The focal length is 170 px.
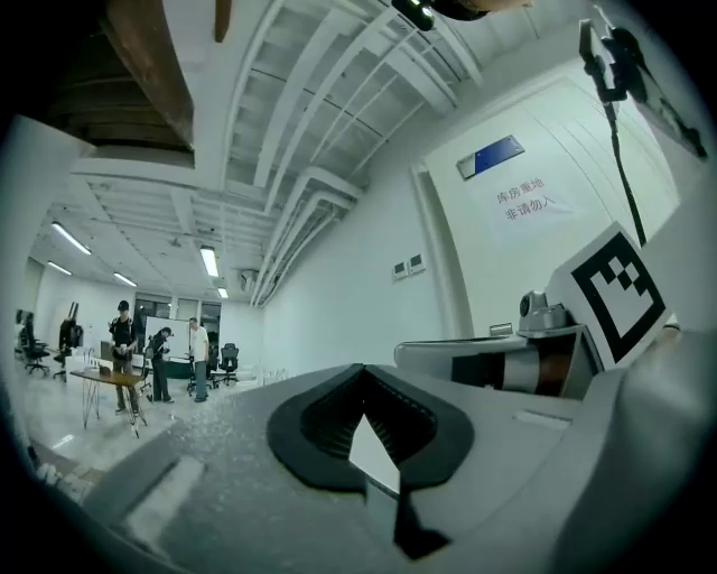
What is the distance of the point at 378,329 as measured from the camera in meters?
0.95

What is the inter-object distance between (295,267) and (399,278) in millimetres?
2011

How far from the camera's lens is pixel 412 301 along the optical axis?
79.2 cm

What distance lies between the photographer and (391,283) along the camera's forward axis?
917 mm

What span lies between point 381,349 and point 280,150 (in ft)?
5.16

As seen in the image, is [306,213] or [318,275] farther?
[318,275]

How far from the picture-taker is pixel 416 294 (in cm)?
78.1

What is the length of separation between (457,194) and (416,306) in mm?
525

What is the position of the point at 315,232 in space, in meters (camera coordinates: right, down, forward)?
(-0.446, -0.509, 1.618)

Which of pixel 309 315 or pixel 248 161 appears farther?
pixel 309 315

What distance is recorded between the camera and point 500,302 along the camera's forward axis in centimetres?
44.8

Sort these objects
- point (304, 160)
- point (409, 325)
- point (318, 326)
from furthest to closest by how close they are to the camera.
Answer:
point (318, 326) > point (304, 160) > point (409, 325)

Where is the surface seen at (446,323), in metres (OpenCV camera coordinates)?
(0.348, 0.161, 0.630)

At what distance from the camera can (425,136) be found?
0.80 meters

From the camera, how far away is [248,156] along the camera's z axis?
104.6 centimetres

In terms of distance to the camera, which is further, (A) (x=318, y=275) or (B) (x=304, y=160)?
(A) (x=318, y=275)

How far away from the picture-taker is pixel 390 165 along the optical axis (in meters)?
1.03

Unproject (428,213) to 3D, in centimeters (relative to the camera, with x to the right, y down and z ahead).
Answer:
(33.0, -33.9, 75.0)

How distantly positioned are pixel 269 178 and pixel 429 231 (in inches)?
52.48

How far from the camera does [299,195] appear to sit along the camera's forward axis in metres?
1.18

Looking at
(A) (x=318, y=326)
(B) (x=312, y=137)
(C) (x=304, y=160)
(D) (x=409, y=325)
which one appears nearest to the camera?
(D) (x=409, y=325)

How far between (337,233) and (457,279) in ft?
3.78

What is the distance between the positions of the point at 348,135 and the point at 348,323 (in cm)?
140.3
